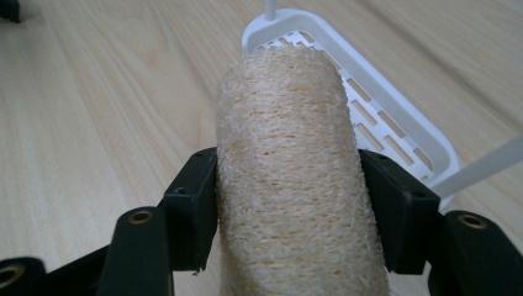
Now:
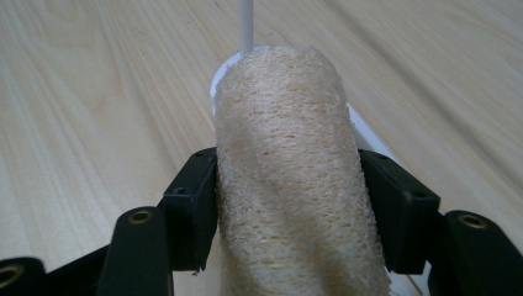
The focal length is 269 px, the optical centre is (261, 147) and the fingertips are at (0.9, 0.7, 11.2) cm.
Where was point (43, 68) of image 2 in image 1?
[106, 33]
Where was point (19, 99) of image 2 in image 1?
[91, 59]
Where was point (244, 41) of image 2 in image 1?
[269, 6]
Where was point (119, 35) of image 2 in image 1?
[163, 8]
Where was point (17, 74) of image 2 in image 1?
[86, 39]
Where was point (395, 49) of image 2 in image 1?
[392, 13]
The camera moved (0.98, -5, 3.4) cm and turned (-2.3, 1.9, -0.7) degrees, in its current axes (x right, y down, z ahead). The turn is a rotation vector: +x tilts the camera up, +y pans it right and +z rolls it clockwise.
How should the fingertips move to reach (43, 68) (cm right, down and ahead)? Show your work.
Match in image 1: (106, 33)
Lens distortion: small
Corrected for the turn = (106, 33) rotated by (2.3, -1.9, 0.7) degrees = (92, 16)
Disparity in y = 16 - 68 = -52 px
Pixels from centre = 16 - 147 = -131 px
Depth = (focal length · move down - pixels from centre · move ahead) / disparity = (269 · (-5) - (-131) · 3.4) / (-52) = (-1345 - (-445.4)) / (-52) = -899.6 / (-52) = 17.3 cm
Right of the camera = (x - centre x) · depth / focal length = (43 - 261) · 17.3 / 269 = -14.0 cm
Down from the camera = (y - centre y) · depth / focal length = (68 - 147) · 17.3 / 269 = -5.1 cm
Offset = (right, down, depth) - fingertips = (-14.0, -5.1, 17.3) - (0.9, 0.7, 11.2) = (-14.9, -5.8, 6.1) cm
Would the fingertips close on that exact spot? no
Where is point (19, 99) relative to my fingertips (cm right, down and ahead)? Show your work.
Match in image 1: (91, 59)
Lens distortion: small
Corrected for the turn = (91, 59) rotated by (2.3, -1.9, 0.7) degrees = (77, 43)
Disparity in x = 77 - 19 = 58 px
Pixels from centre = 77 - 261 = -184 px
Depth = (focal length · move right - pixels from centre · move ahead) / disparity = (269 · 0.98 - (-184) · 3.4) / 58 = (263.62 - (-625.6)) / 58 = 889.22 / 58 = 15.3 cm
Right of the camera ≈ -13.9 cm
Down from the camera ≈ -2.8 cm
Offset = (right, down, depth) - fingertips = (-13.9, -2.8, 15.3) - (0.9, 0.7, 11.2) = (-14.8, -3.5, 4.1) cm
Would the fingertips close on that exact spot? no
